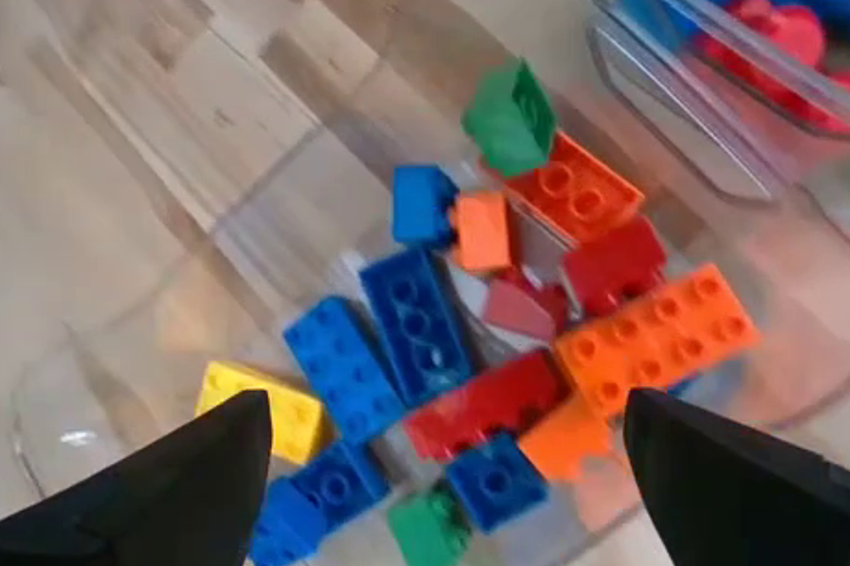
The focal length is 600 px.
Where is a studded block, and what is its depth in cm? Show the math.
Pixel: (420, 337)
Edge pixels: (394, 255), (441, 392)
Size in pixels = √((441 - 394)² + (392 - 255)²) = 145 px
Real size ≈ 6.3 cm
Depth = focal length × real size / size in pixels = 600 × 6.3 / 145 = 26.1 cm
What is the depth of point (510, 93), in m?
0.23
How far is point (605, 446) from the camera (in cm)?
23.0
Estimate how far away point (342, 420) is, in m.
0.27
